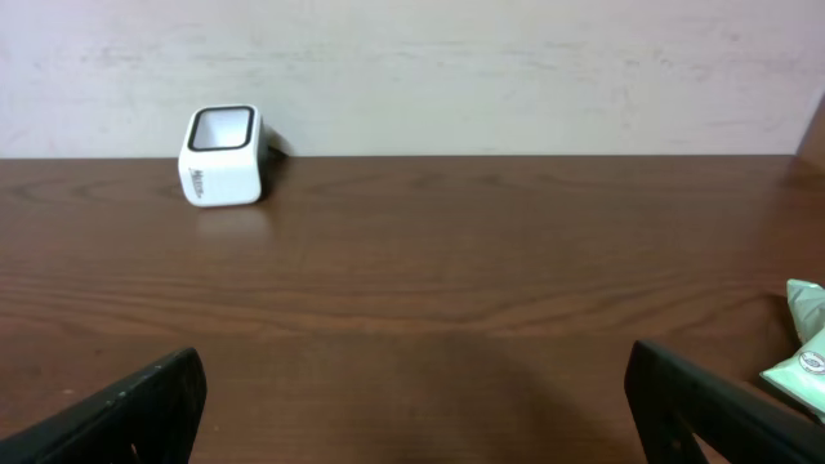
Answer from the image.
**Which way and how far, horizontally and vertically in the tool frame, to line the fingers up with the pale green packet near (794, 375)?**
right by 24.9 cm / down by 12.6 cm

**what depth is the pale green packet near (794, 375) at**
26.9 cm

